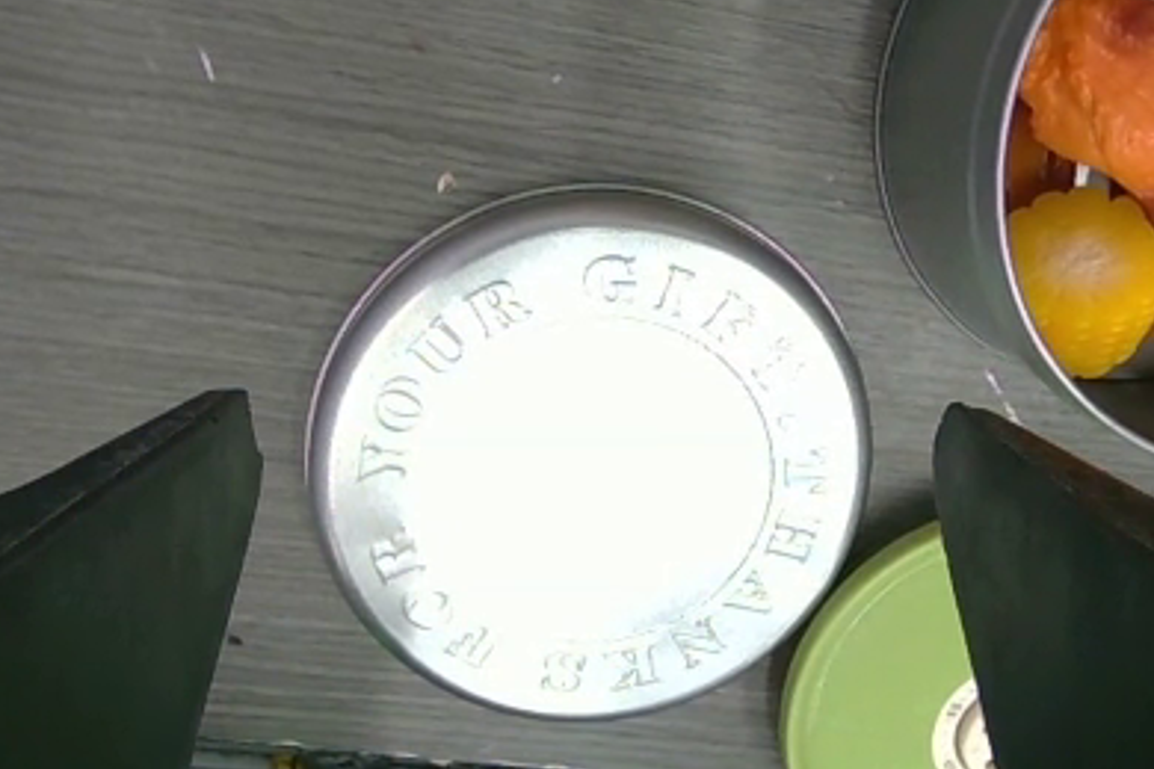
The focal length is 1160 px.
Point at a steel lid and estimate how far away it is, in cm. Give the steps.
Pixel: (590, 451)
Endpoints: (309, 454), (868, 454)
Apparent span = 868 - 309 = 559 px
True span ≈ 13.1 cm
Depth = focal length * true span / apparent span = 1160 * 13.1 / 559 = 27.2 cm
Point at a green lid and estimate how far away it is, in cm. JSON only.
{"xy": [921, 717], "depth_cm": 30.1}
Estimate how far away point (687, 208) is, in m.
0.263
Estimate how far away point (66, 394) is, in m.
0.262
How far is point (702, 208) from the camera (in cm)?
26.8
